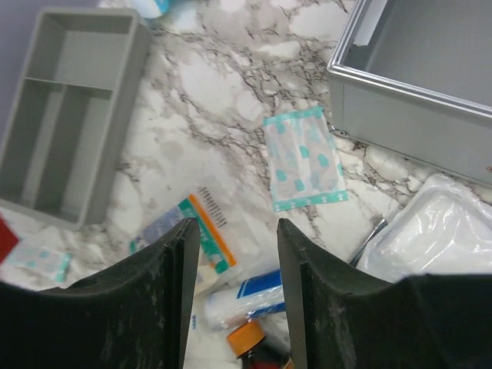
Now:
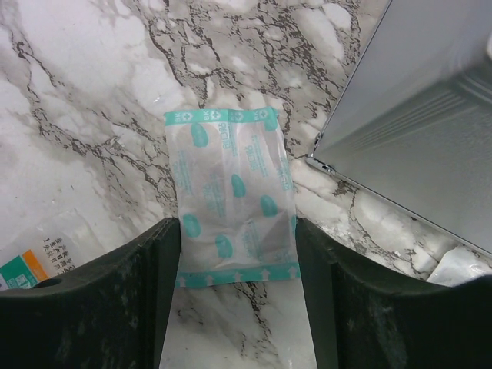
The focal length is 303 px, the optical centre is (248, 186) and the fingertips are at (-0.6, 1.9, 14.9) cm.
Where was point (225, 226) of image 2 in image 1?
[299, 174]
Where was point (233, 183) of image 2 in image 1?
[301, 150]
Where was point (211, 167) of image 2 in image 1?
[288, 144]
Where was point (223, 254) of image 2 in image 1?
[299, 189]
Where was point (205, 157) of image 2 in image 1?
[284, 139]
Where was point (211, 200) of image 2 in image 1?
[290, 161]
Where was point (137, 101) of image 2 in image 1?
[239, 113]
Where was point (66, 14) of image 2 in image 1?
[202, 77]
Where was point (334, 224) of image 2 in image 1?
[353, 167]
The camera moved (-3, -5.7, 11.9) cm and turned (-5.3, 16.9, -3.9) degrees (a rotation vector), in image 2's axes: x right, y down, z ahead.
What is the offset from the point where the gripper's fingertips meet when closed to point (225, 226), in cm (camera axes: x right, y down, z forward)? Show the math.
Same point in image 1: (299, 174)
Lens distortion: small
With the camera's turn undone = (299, 174) rotated by (5.3, -16.9, 3.9) degrees = (211, 146)
Shift in y = 146 - 226 = -80 px
Pixels from centre = 146 - 186 = -40 px
Depth = (focal length * move down - pixels from centre * move ahead) / shift = (303 * (-5.7) - (-40) * 11.9) / (-80) = (-1727.1 - (-476)) / (-80) = -1251.1 / (-80) = 15.6 cm
Right of the camera = (x - centre x) * depth / focal length = (225 - 248) * 15.6 / 303 = -1.2 cm
Down from the camera = (y - centre y) * depth / focal length = (226 - 186) * 15.6 / 303 = 2.1 cm
Offset = (right, down, depth) - fingertips = (-1.2, 2.1, 15.6) - (-0.6, 1.9, 14.9) = (-0.6, 0.2, 0.7) cm
Between the fingers? yes
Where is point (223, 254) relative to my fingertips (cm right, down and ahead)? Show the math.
Same point in image 1: (299, 189)
Lens distortion: small
With the camera's turn undone = (299, 189) rotated by (5.3, -16.9, 3.9) degrees = (210, 161)
Shift in y = 161 - 254 = -93 px
Pixels from centre = 161 - 186 = -25 px
Depth = (focal length * move down - pixels from centre * move ahead) / shift = (303 * (-5.7) - (-25) * 11.9) / (-93) = (-1727.1 - (-297.5)) / (-93) = -1429.6 / (-93) = 15.4 cm
Right of the camera = (x - centre x) * depth / focal length = (223 - 248) * 15.4 / 303 = -1.3 cm
Down from the camera = (y - centre y) * depth / focal length = (254 - 186) * 15.4 / 303 = 3.5 cm
Offset = (right, down, depth) - fingertips = (-1.3, 3.5, 15.4) - (-0.6, 1.9, 14.9) = (-0.7, 1.6, 0.5) cm
Between the fingers? maybe
